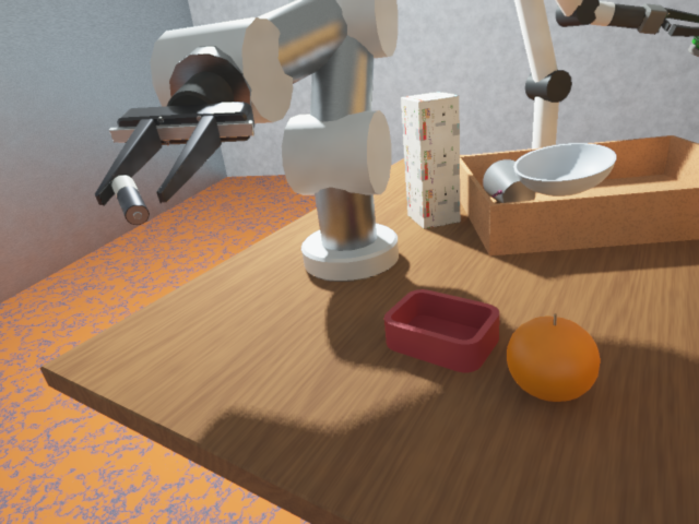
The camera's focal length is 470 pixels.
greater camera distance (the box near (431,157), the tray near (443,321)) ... box
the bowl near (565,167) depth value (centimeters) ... 76.0
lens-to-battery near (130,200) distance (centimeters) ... 29.4
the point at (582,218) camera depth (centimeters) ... 63.8
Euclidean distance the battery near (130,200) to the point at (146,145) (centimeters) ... 10.6
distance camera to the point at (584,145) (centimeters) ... 74.1
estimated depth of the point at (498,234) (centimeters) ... 65.3
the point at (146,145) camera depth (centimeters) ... 38.0
